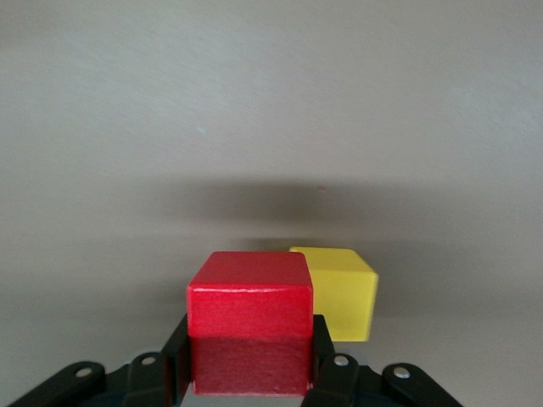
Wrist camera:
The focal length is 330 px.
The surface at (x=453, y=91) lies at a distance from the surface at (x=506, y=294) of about 17 cm.
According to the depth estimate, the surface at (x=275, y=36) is 21 cm from the camera.
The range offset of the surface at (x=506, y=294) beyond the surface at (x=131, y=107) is 5 cm.
